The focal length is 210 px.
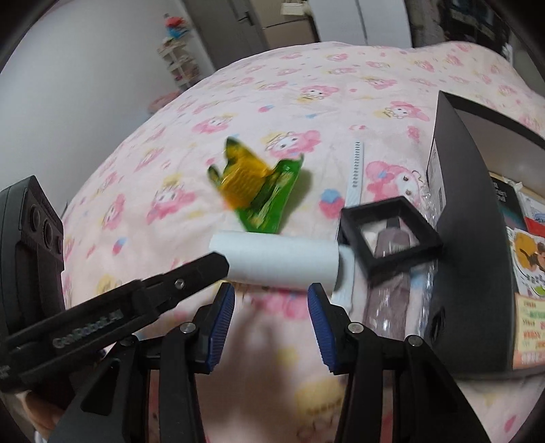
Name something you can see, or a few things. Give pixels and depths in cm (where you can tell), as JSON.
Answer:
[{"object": "white comb", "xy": [356, 170], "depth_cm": 21.5}, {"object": "roll", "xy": [276, 261], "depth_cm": 14.9}, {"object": "black square frame box", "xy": [388, 232], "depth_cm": 15.7}, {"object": "dark container", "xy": [477, 239]}]

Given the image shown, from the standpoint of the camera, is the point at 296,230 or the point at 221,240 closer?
the point at 221,240

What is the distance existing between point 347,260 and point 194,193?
21.4 cm

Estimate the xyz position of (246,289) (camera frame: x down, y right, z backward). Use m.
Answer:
(0.049, -0.019, -0.177)

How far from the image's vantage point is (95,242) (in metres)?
0.29

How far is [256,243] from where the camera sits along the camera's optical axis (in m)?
0.15

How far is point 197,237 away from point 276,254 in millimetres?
116

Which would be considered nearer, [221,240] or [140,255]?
[221,240]

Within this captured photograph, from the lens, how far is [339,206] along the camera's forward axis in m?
0.20

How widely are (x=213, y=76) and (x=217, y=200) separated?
1.01m

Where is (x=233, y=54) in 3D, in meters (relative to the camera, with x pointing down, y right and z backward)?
(-2.234, -0.445, -1.882)

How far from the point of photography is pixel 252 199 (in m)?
0.24

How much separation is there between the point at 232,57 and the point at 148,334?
2929mm

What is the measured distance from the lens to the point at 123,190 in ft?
1.17

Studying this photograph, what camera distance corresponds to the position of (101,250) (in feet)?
0.88

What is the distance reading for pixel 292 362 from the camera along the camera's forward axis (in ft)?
0.43

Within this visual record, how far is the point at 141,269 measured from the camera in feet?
0.74

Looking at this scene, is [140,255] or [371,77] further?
[371,77]
